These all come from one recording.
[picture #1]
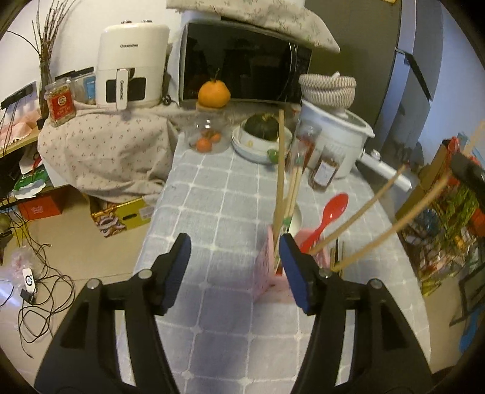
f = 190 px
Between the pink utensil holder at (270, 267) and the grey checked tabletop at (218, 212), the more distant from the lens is the grey checked tabletop.
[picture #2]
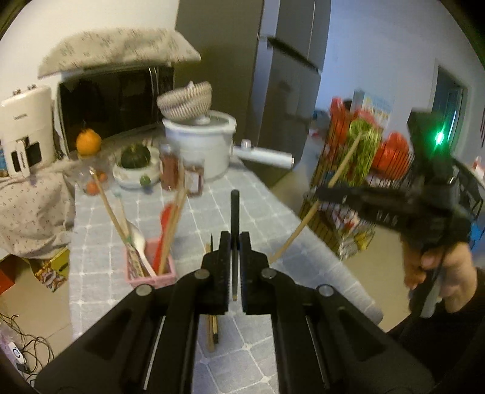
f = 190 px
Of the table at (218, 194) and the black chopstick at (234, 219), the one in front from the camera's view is the black chopstick.
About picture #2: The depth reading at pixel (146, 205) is forty-seven centimetres.
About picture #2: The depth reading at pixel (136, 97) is fifty-three centimetres.
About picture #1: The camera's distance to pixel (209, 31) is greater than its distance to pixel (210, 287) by twelve centimetres.
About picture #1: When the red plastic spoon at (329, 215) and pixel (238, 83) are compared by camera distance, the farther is pixel (238, 83).
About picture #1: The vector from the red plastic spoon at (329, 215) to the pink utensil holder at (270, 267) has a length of eleven centimetres.
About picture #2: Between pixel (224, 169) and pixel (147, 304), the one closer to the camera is pixel (147, 304).
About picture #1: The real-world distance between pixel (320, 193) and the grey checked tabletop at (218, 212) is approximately twenty-seven centimetres.
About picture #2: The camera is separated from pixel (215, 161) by fifty-six centimetres.
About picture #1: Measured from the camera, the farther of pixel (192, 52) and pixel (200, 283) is pixel (192, 52).
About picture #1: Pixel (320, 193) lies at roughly forty-four centimetres from the camera.
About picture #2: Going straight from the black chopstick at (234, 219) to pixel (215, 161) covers forty-six centimetres.
